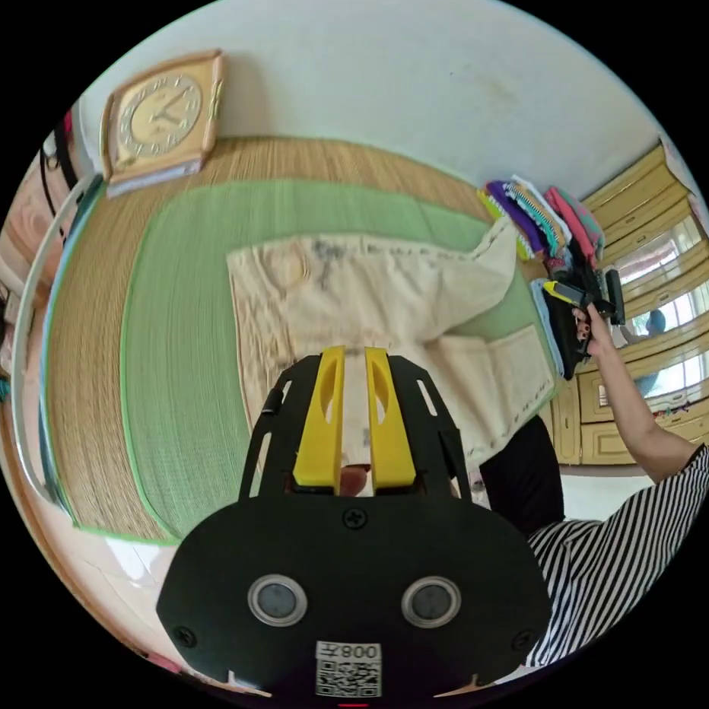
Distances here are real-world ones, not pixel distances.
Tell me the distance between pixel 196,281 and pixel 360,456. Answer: Around 42.2 centimeters.
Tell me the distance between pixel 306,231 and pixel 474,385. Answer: Around 50.6 centimeters.
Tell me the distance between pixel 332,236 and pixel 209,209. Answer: Around 30.1 centimeters.
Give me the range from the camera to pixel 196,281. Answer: Around 32.3 centimeters.
